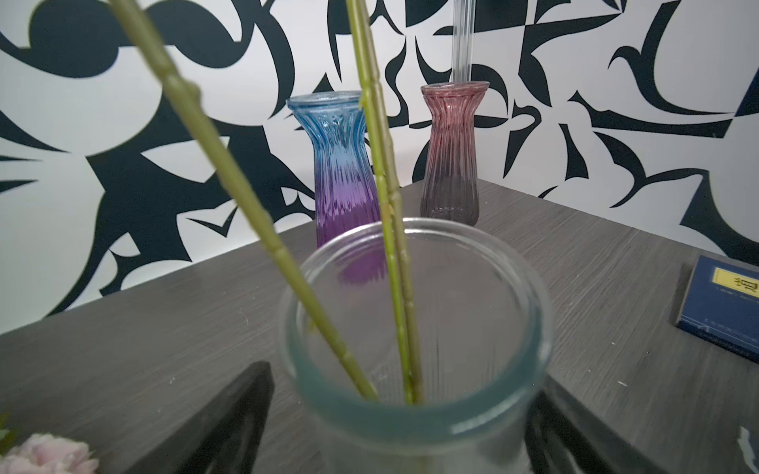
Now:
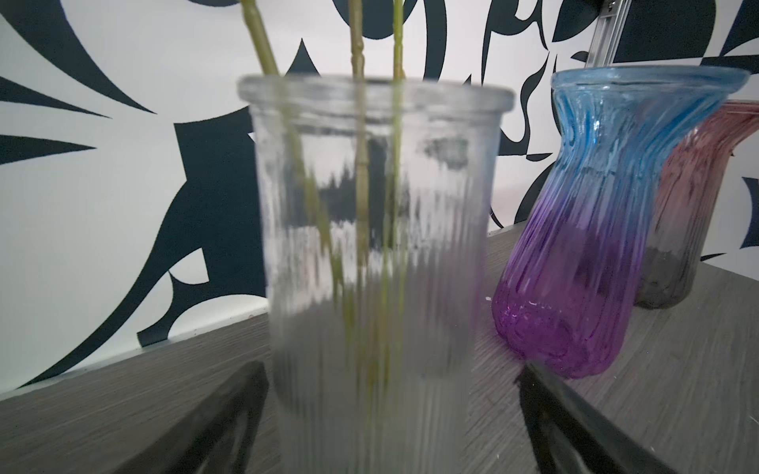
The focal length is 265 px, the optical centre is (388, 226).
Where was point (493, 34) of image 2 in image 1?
[339, 36]
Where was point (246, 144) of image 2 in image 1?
[144, 162]
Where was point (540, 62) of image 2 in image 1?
[399, 46]
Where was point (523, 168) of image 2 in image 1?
[410, 135]
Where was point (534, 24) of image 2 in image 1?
[380, 17]
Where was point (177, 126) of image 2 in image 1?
[88, 157]
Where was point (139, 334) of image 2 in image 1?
[100, 290]
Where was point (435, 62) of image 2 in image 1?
[286, 76]
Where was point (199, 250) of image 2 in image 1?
[127, 234]
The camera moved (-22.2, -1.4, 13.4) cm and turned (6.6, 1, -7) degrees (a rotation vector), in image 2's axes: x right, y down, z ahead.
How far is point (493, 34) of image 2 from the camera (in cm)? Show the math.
Same point in image 1: (339, 36)
Lens distortion: small, but non-square pixels can throw off triangulation
Estimated depth ≈ 39.6 cm
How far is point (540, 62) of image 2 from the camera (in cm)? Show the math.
Same point in image 1: (399, 46)
Lens distortion: small, but non-square pixels can throw off triangulation
Estimated depth ≈ 47.8 cm
